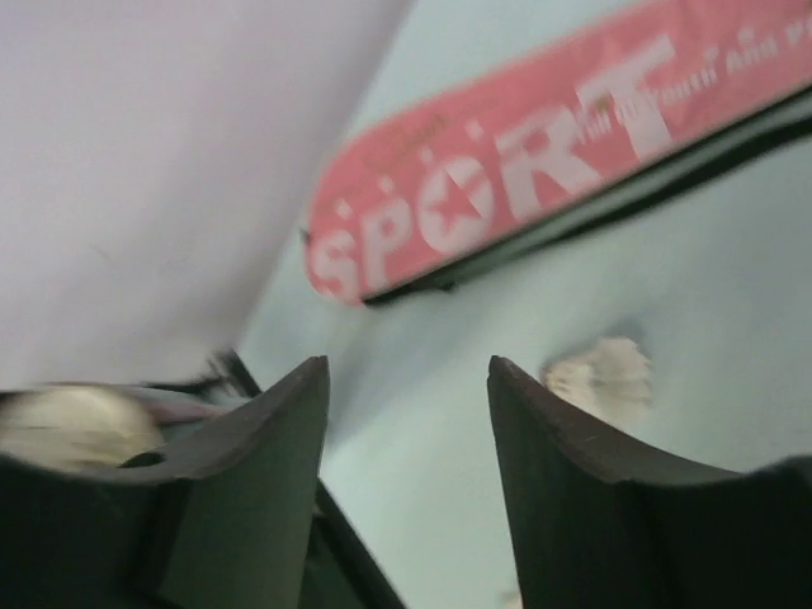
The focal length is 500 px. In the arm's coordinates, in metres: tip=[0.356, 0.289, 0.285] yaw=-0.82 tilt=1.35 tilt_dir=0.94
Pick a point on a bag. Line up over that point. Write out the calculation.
Bag: at (533, 152)
Where the gripper would land: (671, 447)
Offset right in the image ≈ -0.063 m
Offset up in the image ≈ 0.274 m
Image right, in the arm's axes = (cos(yaw), sin(yaw)) = (cos(-0.82), sin(-0.82)) = (0.682, -0.731)
Image up, in the arm's axes = (-sin(yaw), cos(yaw)) = (0.731, 0.682)
Move = offset right · image right + offset up · image up = -0.063 · (0.682, -0.731) + 0.274 · (0.731, 0.682) = (0.157, 0.233) m
New position = tip + move = (0.356, 0.289) + (0.157, 0.233) = (0.513, 0.522) m
Distance to move = √(0.157² + 0.233²) = 0.281 m
Lined up to begin with (within 0.02 m)? 0.281 ≥ 0.02, so no
